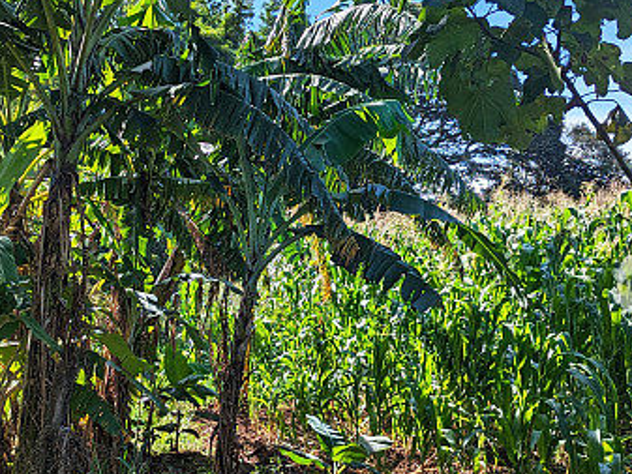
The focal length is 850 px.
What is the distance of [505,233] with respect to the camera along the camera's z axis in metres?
6.57

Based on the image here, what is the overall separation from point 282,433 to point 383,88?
3194mm

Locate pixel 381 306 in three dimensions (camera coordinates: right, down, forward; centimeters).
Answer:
(51, 55, 672)

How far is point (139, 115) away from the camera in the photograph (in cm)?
442

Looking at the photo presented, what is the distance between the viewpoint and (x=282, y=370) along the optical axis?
24.7ft

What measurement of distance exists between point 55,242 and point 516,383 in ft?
8.81

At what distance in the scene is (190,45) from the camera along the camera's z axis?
4453 millimetres

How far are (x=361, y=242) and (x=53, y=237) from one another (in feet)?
6.45

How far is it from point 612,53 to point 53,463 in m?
3.18

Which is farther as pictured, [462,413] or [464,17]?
[462,413]

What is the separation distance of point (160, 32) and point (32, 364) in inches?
74.8

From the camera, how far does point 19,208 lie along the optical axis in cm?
465

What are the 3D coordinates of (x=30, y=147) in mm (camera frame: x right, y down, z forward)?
(-1490, -466, 4415)

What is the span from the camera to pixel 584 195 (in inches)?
281

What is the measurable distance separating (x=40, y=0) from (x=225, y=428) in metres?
2.61

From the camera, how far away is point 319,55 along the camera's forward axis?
6267 millimetres

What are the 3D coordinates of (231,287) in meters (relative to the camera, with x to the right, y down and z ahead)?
(-0.56, 0.34, 5.59)

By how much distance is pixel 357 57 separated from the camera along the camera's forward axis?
686 centimetres

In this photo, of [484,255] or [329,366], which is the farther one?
[329,366]

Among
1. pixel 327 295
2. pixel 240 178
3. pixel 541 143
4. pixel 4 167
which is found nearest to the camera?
pixel 4 167

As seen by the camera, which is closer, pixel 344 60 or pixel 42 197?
pixel 42 197

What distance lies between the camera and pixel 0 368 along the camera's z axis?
471cm

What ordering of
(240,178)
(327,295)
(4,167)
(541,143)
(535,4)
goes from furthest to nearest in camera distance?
(541,143) > (327,295) > (240,178) > (4,167) > (535,4)
